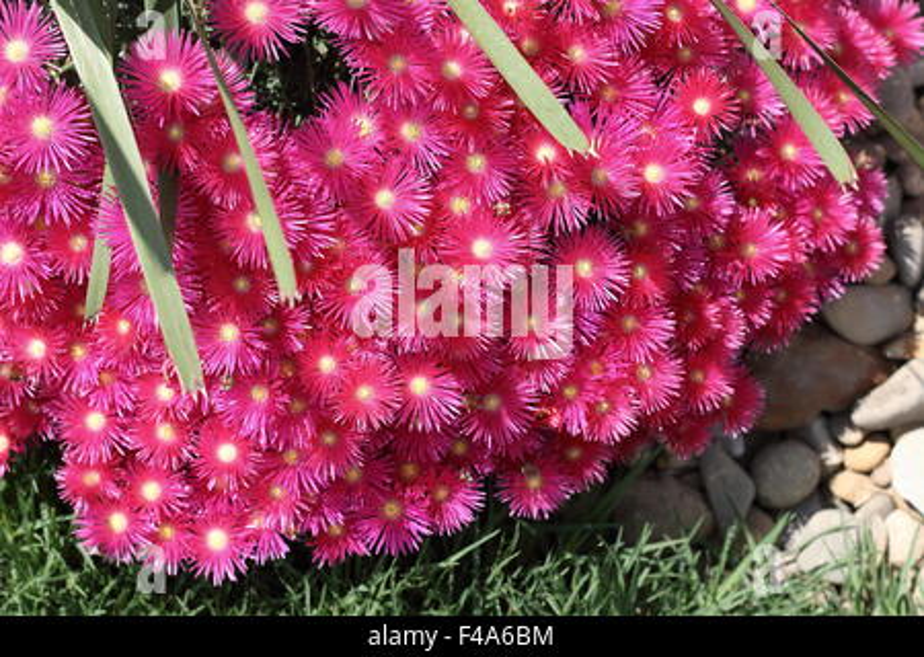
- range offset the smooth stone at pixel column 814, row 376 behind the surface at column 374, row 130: 20.9 centimetres
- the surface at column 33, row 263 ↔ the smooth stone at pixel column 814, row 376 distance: 41.0 centimetres
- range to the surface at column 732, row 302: 80.0 centimetres
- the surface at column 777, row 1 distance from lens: 79.6 centimetres
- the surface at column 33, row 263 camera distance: 70.3 centimetres
